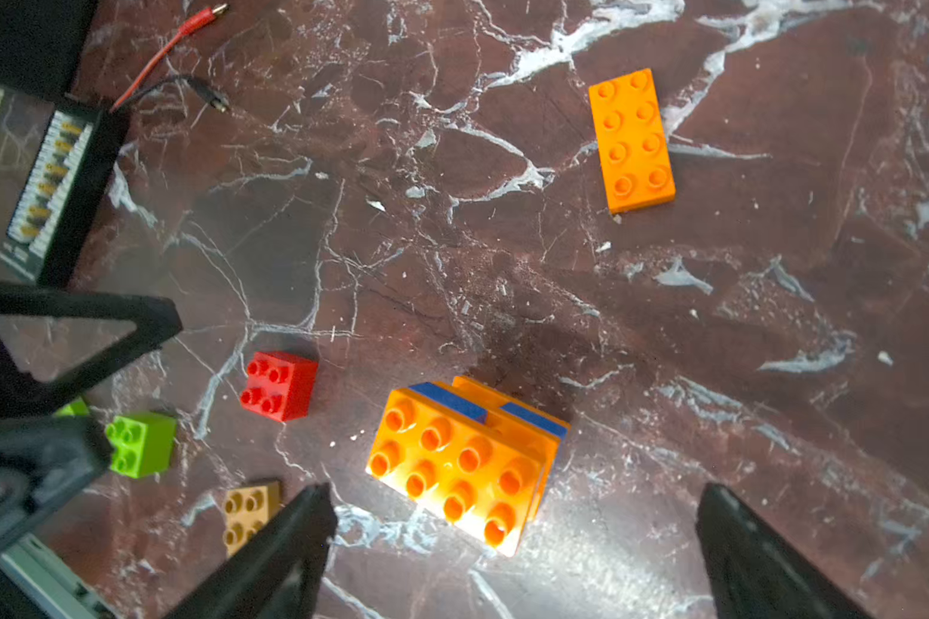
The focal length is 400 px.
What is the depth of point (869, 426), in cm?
16.8
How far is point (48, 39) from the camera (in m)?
0.348
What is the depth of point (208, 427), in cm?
27.0
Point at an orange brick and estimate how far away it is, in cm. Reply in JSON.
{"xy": [623, 100], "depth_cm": 20.6}
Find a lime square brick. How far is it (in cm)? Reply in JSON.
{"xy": [141, 434], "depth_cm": 26.1}
